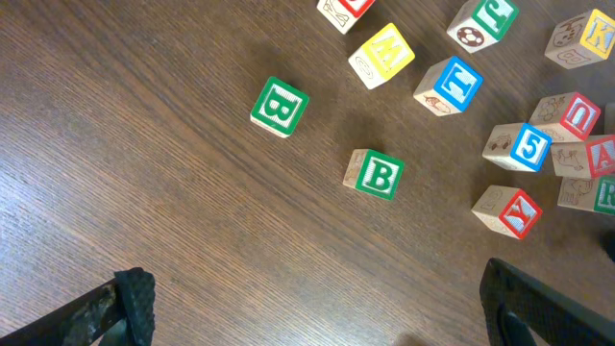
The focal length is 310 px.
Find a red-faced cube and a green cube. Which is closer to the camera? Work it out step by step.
Red-faced cube: at (506, 210), depth ≈ 24.2 cm
Green cube: at (282, 101), depth ≈ 20.7 cm
Depths: 20.7 < 24.2
Closer to the camera: green cube
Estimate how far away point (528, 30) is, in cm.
26.8
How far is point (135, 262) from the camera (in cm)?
22.5
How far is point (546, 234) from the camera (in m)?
0.284
